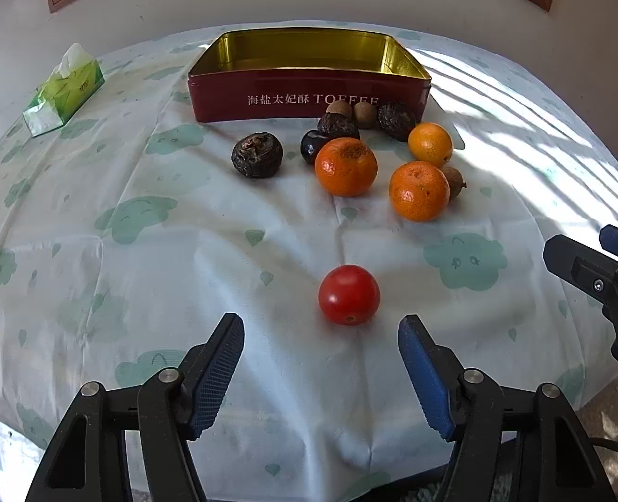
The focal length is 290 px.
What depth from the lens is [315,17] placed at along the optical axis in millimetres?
560

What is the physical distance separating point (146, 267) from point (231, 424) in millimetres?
107

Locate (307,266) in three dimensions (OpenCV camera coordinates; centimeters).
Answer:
(-0.1, 0.9, 16.5)

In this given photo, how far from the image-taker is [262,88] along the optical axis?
0.220 m

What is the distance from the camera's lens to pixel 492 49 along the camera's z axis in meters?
0.585

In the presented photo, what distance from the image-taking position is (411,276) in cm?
16.3

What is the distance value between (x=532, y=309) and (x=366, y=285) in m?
0.129

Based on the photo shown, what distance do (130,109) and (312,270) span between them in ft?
1.029

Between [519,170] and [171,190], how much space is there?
325 mm

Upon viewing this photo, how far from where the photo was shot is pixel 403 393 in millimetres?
126

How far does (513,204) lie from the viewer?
20.0 centimetres

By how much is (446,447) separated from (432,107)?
0.328 m

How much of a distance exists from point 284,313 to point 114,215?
15.3 centimetres

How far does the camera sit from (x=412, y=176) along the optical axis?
168 mm

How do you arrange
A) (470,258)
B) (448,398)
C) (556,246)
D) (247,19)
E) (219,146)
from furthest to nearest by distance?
(247,19) → (219,146) → (470,258) → (556,246) → (448,398)

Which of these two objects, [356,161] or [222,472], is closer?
[222,472]

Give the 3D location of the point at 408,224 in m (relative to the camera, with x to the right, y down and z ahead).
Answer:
(0.067, -0.018, 0.185)

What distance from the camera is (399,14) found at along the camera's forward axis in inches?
21.37

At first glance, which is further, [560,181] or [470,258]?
[560,181]

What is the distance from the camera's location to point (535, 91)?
40.0cm

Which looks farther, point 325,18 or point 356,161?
point 325,18

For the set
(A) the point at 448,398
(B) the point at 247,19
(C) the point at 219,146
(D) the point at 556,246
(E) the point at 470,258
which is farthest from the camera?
(B) the point at 247,19

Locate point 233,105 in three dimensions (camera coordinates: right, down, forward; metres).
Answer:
(-0.070, -0.132, 0.232)
